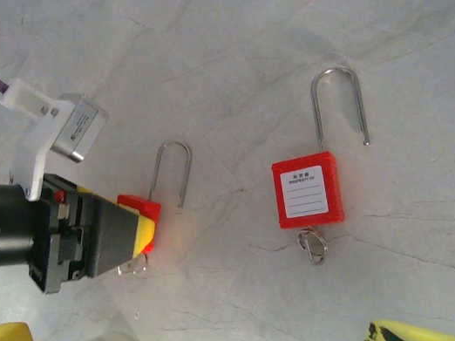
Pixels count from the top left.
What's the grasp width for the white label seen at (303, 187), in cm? approx. 2.6 cm
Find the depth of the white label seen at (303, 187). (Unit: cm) approx. 22.1 cm
